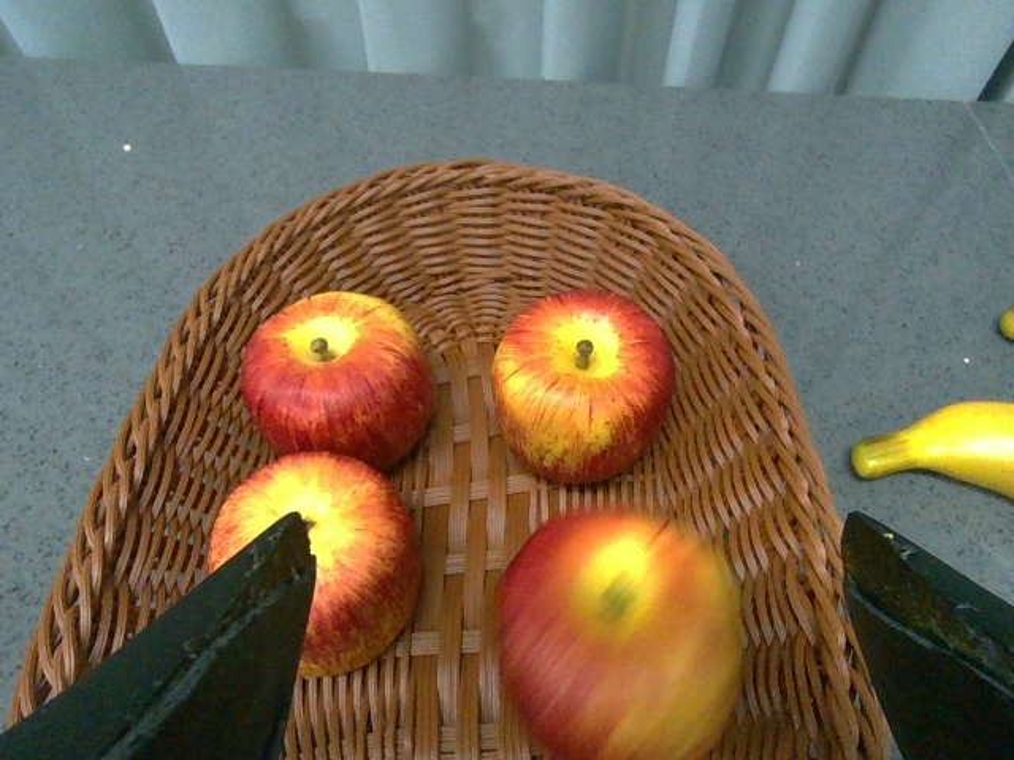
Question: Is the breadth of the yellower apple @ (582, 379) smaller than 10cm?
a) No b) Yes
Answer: b) Yes

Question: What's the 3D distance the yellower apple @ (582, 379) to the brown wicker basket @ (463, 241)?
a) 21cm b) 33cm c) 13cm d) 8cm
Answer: c) 13cm

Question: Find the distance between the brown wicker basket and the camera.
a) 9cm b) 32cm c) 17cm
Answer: b) 32cm

